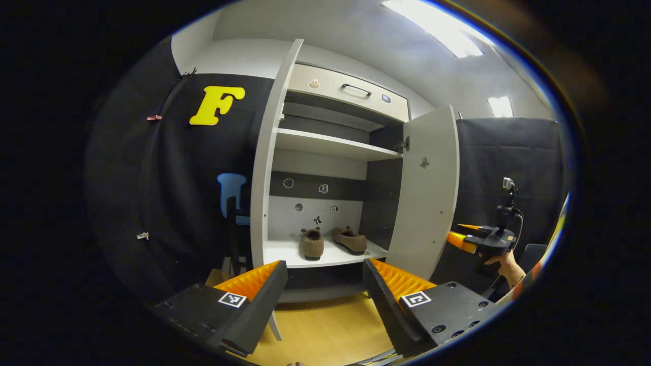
Tell me: the spot at pixel (316, 152) or the spot at pixel (276, 260), which is nearer the camera? Tell me briefly.
It looks like the spot at pixel (276, 260) is nearer.
Please estimate how far the spot at pixel (366, 120) lies from the spot at pixel (391, 197). I need it in cm. Tell me briefly.
I get 40.3 cm.
Calculate the distance from the spot at pixel (276, 260) to the spot at pixel (318, 199). I need it in cm. Tell me briefly.
It comes to 37.8 cm.
Tell me the distance from the camera to the spot at pixel (315, 298). I need it in cm. Tell me briefly.
Looks like 48.5 cm.
The spot at pixel (325, 103) to the spot at pixel (315, 298), how far? I need it in cm. Tell me briefly.
About 84.6 cm, straight-line.
